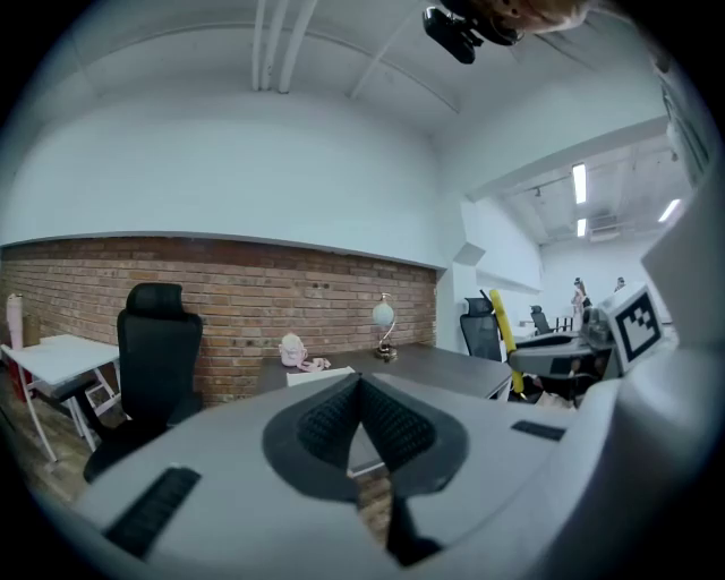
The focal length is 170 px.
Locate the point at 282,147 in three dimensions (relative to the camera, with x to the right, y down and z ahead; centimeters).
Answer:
(-51.4, -91.8, 86.0)

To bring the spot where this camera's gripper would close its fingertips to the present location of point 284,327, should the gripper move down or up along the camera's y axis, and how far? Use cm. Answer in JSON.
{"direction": "down", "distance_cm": 17.5}

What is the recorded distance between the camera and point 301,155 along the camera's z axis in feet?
3.01

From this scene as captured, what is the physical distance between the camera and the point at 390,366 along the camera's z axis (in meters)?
0.87

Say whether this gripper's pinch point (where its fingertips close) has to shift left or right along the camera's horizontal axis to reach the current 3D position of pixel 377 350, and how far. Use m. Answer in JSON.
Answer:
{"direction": "right", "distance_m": 0.093}

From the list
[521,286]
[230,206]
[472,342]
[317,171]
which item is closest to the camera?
[230,206]

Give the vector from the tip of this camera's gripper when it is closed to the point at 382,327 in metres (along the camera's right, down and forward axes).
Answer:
(0.143, 0.235, 1.138)

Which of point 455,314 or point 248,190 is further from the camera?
point 455,314

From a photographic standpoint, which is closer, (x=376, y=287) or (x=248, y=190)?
(x=248, y=190)

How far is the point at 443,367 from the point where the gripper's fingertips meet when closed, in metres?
0.91

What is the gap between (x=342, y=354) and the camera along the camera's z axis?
1068 millimetres

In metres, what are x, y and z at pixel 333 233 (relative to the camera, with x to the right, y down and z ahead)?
(-0.170, -0.332, 0.985)

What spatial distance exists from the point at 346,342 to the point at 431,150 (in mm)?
2262

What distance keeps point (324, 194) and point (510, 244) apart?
10.673ft

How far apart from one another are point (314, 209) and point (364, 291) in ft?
2.08

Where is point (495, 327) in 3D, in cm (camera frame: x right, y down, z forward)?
(123.8, 35.9, 133.0)

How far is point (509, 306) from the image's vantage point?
8.317ft

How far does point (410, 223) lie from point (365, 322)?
84.4 cm

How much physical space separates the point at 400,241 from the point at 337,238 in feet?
1.60

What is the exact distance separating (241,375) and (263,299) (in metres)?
0.46

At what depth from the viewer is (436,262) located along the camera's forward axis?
1389 millimetres

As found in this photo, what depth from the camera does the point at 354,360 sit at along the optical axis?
94.2 centimetres

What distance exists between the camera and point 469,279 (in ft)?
4.95

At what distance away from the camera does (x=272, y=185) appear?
2.729 feet

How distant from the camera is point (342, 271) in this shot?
1.14 meters

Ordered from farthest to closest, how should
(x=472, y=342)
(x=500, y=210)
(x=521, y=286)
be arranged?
(x=521, y=286) → (x=500, y=210) → (x=472, y=342)

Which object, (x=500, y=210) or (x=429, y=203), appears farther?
(x=500, y=210)
